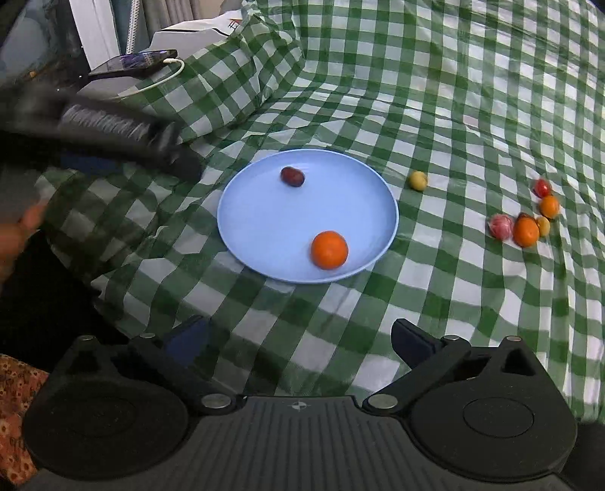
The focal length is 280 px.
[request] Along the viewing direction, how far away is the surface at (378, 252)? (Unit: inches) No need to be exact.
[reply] 10 inches
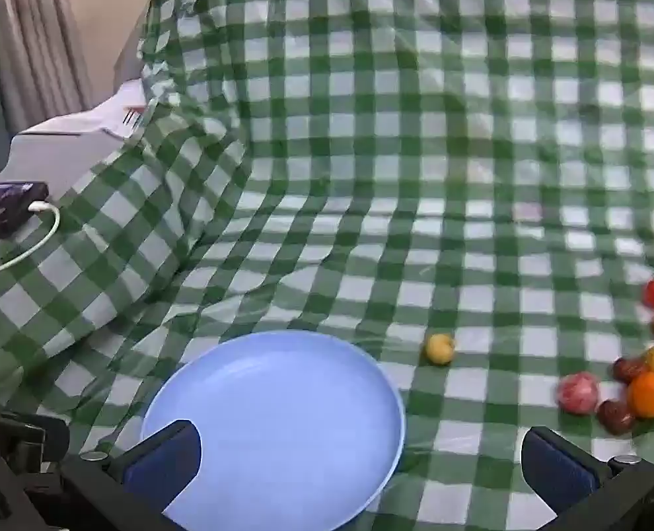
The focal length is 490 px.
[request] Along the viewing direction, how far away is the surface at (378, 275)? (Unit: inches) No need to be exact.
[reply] 20 inches
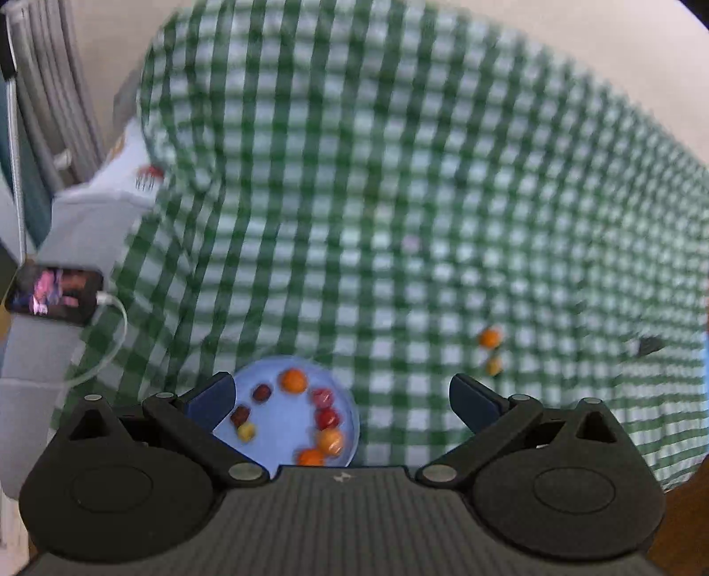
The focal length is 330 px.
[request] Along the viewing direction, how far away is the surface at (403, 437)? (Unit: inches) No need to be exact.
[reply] 18 inches
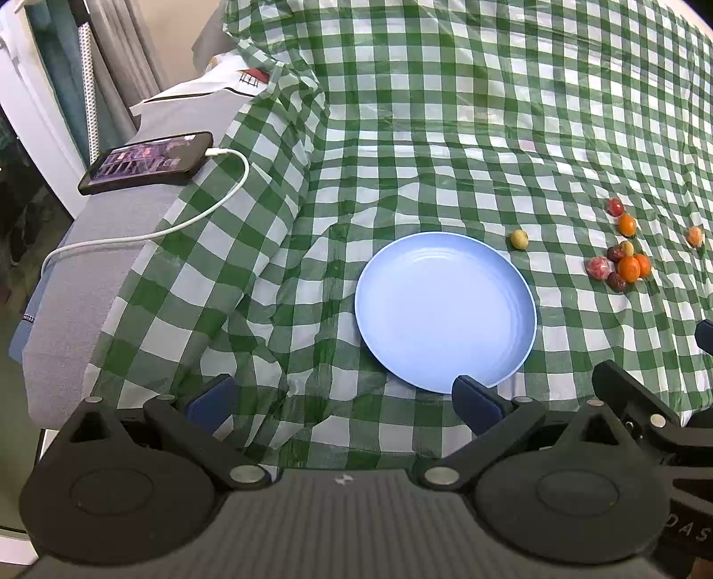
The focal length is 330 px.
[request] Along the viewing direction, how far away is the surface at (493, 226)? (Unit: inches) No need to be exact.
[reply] 16 inches
